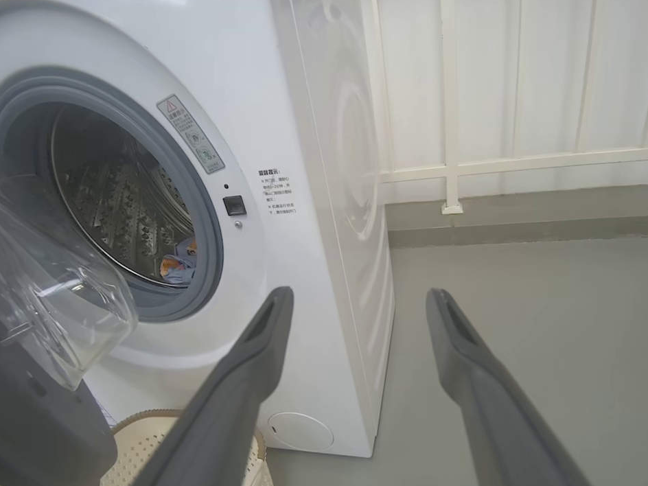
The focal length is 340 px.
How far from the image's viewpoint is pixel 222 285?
17.59 inches

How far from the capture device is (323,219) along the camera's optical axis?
365 mm

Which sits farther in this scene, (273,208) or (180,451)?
(273,208)

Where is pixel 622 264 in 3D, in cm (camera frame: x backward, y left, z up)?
(-86.0, -83.0, -5.7)

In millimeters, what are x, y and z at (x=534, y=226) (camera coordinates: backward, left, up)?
(-1030, -669, 55)

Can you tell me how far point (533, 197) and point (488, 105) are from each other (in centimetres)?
37.1

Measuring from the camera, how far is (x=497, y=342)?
71.1cm

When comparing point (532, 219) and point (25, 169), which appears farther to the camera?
point (532, 219)

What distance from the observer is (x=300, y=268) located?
1.240 feet

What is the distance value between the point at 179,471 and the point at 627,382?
79.4 cm

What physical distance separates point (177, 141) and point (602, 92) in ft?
4.072

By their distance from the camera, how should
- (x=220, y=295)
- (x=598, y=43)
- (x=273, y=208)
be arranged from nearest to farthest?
1. (x=273, y=208)
2. (x=220, y=295)
3. (x=598, y=43)

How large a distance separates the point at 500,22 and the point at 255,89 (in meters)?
1.049

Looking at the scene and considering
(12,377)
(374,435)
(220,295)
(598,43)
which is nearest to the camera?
(12,377)

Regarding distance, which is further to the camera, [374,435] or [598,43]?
[598,43]

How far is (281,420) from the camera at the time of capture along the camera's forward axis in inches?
20.60

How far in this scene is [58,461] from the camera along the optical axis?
0.216 meters

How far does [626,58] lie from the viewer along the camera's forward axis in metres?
0.937

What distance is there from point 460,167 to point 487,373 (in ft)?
3.987

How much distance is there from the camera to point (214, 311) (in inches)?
18.67

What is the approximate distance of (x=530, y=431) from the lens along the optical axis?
0.181 ft

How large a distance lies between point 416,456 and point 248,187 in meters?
0.501

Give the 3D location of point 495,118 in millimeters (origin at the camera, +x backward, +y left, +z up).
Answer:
(-1111, -571, 416)
